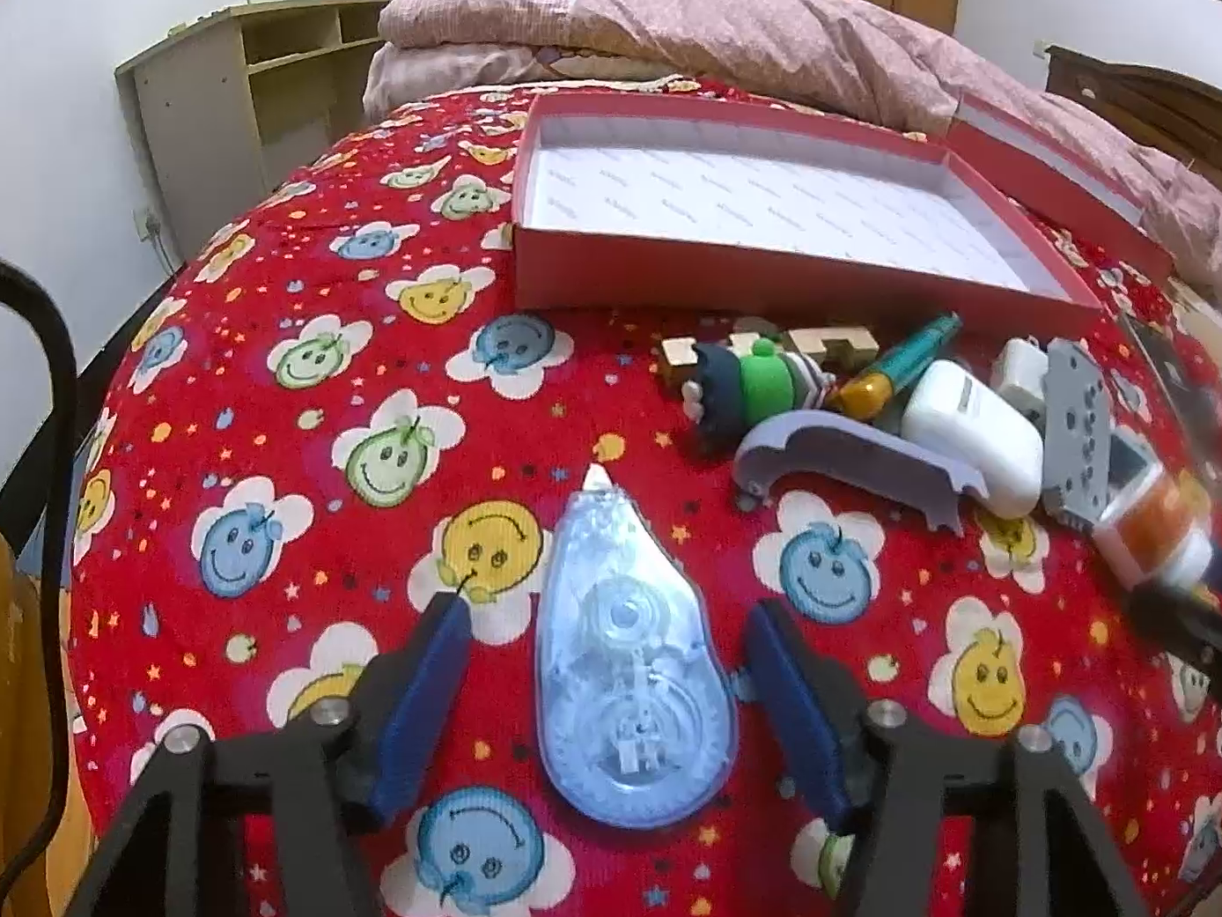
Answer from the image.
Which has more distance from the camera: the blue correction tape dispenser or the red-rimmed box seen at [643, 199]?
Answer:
red-rimmed box
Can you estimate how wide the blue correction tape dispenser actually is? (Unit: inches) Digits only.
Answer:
1.5
